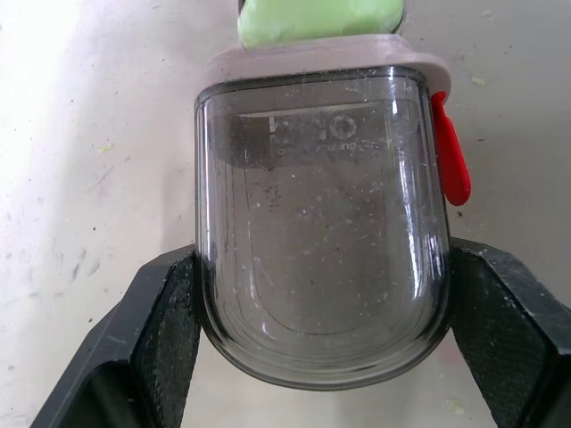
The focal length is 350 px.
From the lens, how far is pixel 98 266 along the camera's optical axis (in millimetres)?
150

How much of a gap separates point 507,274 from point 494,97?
0.339 ft

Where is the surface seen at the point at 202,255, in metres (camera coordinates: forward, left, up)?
(0.091, 0.022, -0.010)

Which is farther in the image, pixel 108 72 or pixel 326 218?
pixel 108 72

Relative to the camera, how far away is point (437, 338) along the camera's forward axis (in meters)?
0.083

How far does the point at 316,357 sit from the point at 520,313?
0.043 m

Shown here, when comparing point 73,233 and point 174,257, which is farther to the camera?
point 73,233

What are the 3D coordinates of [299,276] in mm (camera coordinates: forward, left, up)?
(85, -3, -15)

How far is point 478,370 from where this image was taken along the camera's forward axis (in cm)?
8.0

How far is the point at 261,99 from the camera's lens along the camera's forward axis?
0.091 metres

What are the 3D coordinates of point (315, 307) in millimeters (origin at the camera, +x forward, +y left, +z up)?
(84, -7, -22)

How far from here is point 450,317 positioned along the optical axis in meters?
0.086

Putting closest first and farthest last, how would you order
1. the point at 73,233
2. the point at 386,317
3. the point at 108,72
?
the point at 386,317, the point at 73,233, the point at 108,72

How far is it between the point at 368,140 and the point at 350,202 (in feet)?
0.054

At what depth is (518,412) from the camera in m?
0.065

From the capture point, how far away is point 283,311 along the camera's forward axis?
0.084 m

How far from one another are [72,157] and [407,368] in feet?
0.621

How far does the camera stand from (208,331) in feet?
0.293

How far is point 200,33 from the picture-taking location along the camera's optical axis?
208mm

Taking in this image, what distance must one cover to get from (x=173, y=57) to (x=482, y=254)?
196 mm

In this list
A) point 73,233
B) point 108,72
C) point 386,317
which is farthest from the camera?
point 108,72

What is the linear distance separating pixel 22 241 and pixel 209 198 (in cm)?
13.2

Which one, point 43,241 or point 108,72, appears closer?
point 43,241
